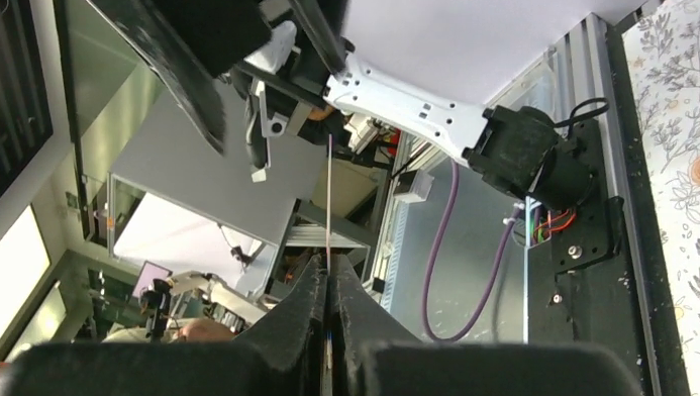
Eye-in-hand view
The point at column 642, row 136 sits 0.5 meters from the camera.
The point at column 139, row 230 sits 3.1 meters from the camera.
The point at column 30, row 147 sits 3.7 meters from the camera.
